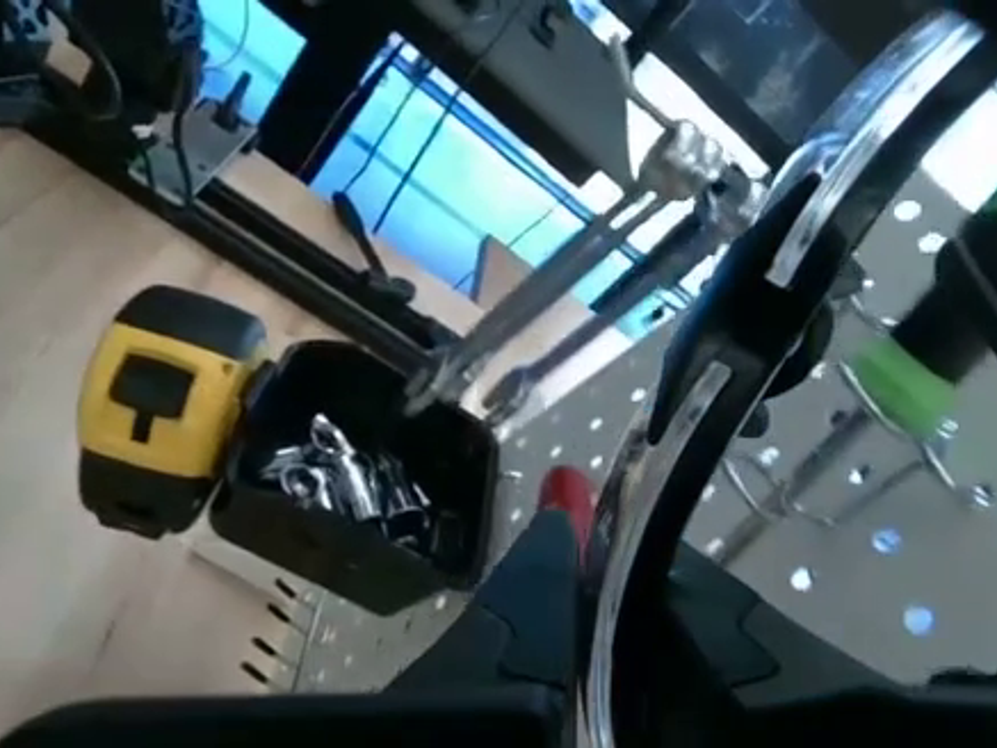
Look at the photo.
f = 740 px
[request] Of the two, the small black bin and the tape measure, which one is farther back?
[reply] The small black bin.
[request] What would you say the width of the small black bin is, in m?
[reply] 0.116 m.
[request] How big is the tape measure along its longest side, in m?
[reply] 0.098 m.
